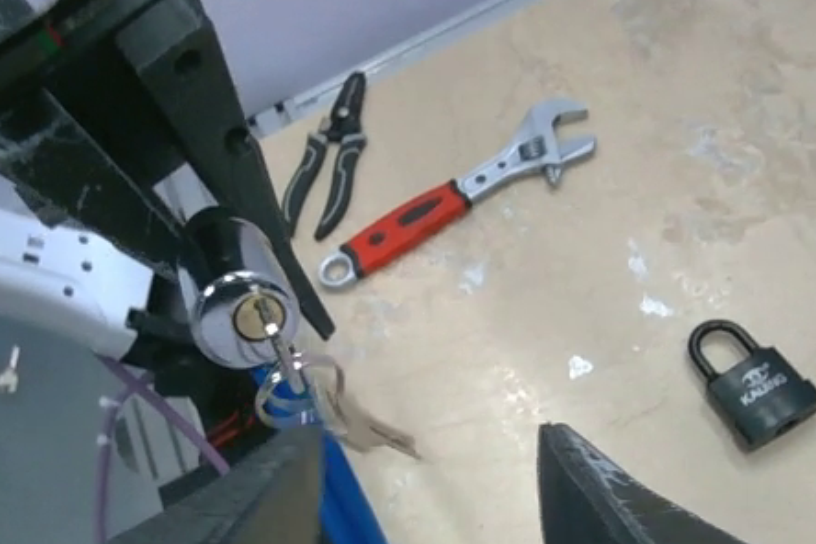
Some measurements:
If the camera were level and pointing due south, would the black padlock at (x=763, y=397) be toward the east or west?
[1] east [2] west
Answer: [2] west
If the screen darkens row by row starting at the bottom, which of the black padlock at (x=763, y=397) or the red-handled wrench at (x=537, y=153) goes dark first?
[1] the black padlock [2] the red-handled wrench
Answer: [1] the black padlock
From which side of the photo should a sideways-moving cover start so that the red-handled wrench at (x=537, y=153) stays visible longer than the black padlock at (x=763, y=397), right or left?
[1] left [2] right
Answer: [2] right
